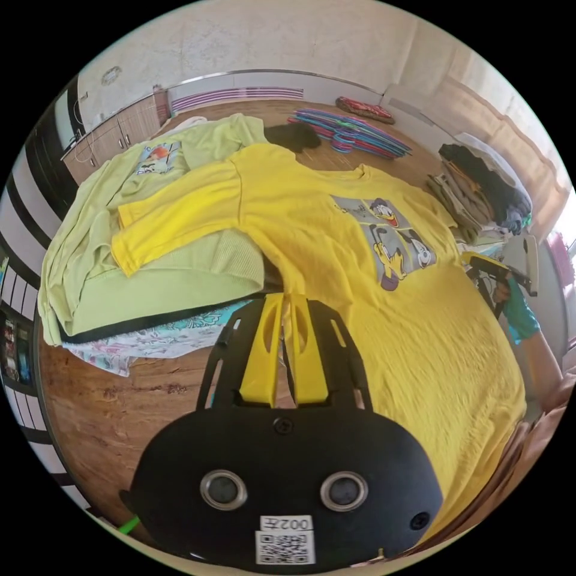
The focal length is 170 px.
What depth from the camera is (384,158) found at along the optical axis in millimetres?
517

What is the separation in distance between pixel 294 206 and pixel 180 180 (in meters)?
0.20

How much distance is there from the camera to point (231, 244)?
0.18 meters

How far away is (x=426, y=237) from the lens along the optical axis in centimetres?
29.4

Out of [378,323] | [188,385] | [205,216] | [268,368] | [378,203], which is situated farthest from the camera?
[188,385]

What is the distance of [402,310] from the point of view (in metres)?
0.23

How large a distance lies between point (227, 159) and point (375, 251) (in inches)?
11.92

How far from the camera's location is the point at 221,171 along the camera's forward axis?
0.22 m

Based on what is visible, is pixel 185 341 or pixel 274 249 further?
pixel 185 341

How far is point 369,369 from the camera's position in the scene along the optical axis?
7.20 inches

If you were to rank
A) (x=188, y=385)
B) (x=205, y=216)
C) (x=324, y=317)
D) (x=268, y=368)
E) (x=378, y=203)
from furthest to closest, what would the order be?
(x=188, y=385), (x=378, y=203), (x=205, y=216), (x=324, y=317), (x=268, y=368)

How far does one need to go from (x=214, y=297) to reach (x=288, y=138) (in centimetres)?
49.7

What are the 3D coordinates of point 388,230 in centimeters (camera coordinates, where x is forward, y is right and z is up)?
(27.1, 18.0, 11.3)

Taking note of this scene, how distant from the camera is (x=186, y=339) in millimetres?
305

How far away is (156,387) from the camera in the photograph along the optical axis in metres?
0.61

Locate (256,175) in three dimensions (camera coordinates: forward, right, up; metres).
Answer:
(0.224, -0.054, 0.181)

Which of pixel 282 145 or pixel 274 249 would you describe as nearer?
pixel 274 249

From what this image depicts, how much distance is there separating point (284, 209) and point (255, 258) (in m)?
0.09

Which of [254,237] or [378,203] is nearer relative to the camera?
[254,237]

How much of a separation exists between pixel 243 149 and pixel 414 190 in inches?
17.63

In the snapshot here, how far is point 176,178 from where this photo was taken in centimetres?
25.6

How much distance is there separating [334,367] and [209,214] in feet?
0.67

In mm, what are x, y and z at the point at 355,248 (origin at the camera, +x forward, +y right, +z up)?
(230, 93, 62)
